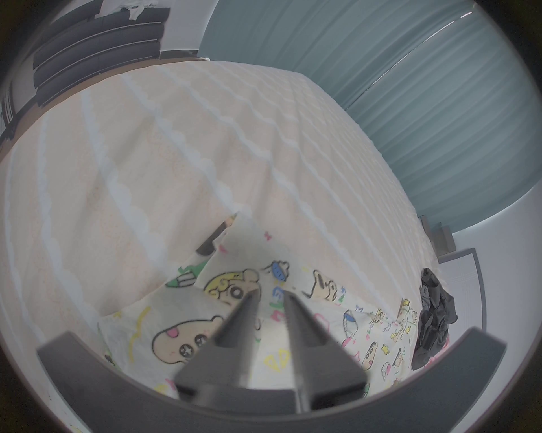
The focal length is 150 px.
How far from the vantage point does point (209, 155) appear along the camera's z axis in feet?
0.464

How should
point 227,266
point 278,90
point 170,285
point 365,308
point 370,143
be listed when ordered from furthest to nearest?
1. point 370,143
2. point 278,90
3. point 365,308
4. point 227,266
5. point 170,285

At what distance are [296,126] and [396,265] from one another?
15.81 inches

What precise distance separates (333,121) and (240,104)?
0.387 m

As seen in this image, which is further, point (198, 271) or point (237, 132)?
point (237, 132)

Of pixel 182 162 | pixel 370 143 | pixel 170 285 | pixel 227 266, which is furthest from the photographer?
pixel 370 143

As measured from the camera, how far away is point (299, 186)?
0.629 ft

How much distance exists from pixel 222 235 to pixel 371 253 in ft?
0.853

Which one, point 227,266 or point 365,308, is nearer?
point 227,266

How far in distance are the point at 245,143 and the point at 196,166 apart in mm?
74

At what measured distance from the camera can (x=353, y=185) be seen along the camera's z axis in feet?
0.953

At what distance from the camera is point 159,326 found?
0.207 ft

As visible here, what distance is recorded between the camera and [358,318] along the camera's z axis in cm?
15.0

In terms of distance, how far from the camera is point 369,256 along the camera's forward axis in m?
0.225

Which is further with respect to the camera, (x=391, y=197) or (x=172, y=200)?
(x=391, y=197)

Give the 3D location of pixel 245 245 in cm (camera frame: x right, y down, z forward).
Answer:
(-2.1, 2.3, 11.7)

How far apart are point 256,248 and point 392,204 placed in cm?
56.4

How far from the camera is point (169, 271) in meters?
0.085

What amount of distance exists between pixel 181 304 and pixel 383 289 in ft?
1.038

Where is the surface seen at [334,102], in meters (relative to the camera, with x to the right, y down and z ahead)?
(0.358, -0.649, 0.657)

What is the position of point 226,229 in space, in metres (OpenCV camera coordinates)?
(-0.036, 0.010, 0.115)

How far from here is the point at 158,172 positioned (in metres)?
0.109

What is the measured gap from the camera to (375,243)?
0.833ft
